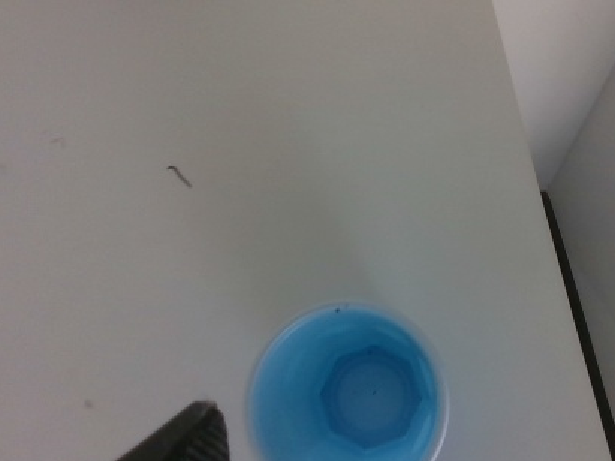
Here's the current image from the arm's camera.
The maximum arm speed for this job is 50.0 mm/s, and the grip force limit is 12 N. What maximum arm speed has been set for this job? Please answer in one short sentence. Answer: The maximum arm speed is 50.0 mm/s.
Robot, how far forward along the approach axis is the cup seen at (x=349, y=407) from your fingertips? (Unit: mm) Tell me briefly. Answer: Close to 169 mm.
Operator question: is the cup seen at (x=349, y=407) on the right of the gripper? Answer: No.
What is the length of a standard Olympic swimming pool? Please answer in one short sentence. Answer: A standard Olympic swimming pool is 50 metres long.
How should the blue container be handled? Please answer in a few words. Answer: Grip gently; keep it upright.
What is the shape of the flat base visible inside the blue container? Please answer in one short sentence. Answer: The base is octagonal.
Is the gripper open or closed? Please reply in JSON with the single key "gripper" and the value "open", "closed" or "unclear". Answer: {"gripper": "unclear"}
